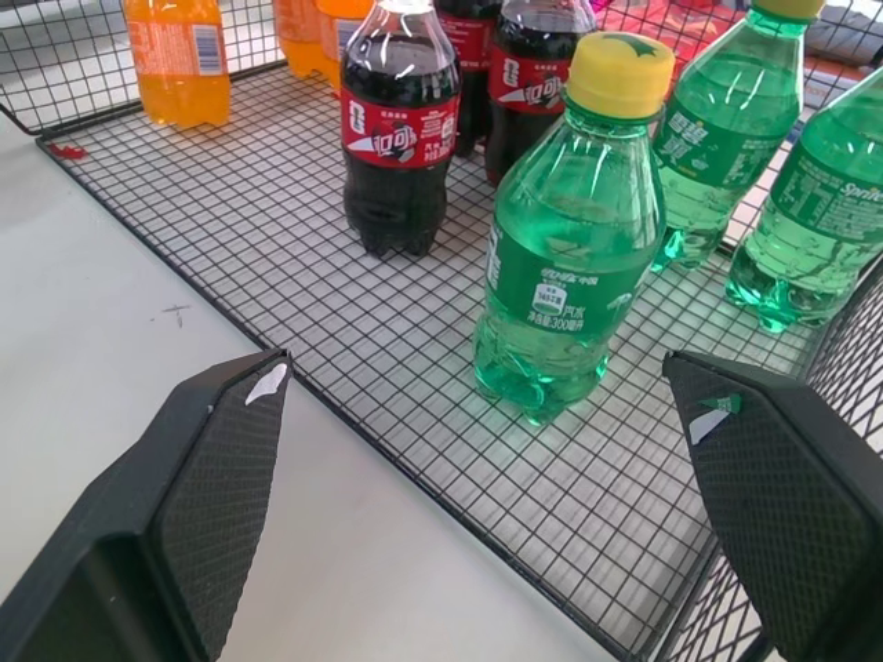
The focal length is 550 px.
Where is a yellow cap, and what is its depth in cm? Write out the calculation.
Pixel: (620, 77)
Endpoints: (573, 63), (668, 86)
Size in the image = sqrt((668 - 573)^2 + (86 - 63)^2) = 98 px
Actual size: about 2.8 cm
Distance from the camera = focal length * actual size / size in the image = 550 * 2.8 / 98 = 15.7 cm
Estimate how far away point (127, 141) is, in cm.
39.6
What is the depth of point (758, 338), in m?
0.316
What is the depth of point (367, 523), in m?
0.225
